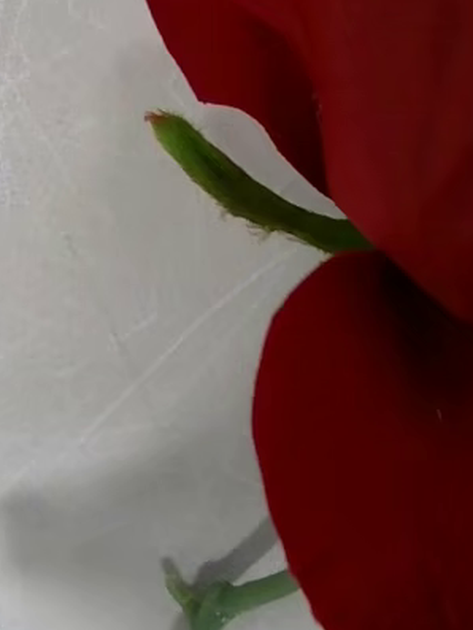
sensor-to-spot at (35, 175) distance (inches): 3.6
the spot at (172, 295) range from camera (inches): 3.9
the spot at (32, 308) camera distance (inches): 3.9
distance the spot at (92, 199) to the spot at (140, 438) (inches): 1.7
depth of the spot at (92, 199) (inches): 3.6
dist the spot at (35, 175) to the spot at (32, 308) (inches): 0.8
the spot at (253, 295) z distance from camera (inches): 3.8
